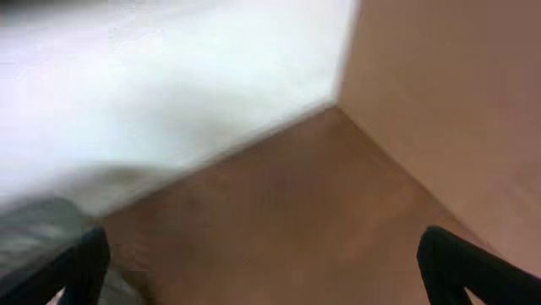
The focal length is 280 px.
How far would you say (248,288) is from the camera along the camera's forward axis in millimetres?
501

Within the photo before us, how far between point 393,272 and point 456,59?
38.7 centimetres

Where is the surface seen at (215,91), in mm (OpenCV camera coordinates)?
(-102, -114, 527)

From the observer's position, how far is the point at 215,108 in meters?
0.56

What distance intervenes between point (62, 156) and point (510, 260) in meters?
0.82

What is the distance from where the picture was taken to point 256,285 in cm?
50.4

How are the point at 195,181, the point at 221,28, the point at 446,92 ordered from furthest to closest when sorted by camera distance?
the point at 195,181 > the point at 446,92 > the point at 221,28

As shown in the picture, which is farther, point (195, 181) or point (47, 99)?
point (195, 181)

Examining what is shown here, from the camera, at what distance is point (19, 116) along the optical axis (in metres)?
0.37

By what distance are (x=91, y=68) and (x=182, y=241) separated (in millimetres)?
356

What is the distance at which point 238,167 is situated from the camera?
2.173ft

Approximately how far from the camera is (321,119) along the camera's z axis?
749 mm

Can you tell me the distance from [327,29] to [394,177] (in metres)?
0.36

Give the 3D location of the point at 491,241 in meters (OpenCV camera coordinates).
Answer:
(0.434, 0.174, 0.527)

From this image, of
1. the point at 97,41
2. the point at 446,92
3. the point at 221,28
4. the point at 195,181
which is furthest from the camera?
the point at 195,181

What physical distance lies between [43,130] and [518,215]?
0.77 meters

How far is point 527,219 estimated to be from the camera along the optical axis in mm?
450

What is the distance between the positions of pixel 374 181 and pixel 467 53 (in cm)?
31.0

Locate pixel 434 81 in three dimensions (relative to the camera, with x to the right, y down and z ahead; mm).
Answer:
(298, -124, 485)

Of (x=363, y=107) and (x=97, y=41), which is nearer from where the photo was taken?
(x=97, y=41)

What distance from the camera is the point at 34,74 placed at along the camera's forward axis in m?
0.35

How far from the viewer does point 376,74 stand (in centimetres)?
59.9

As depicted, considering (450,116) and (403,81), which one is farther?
(403,81)
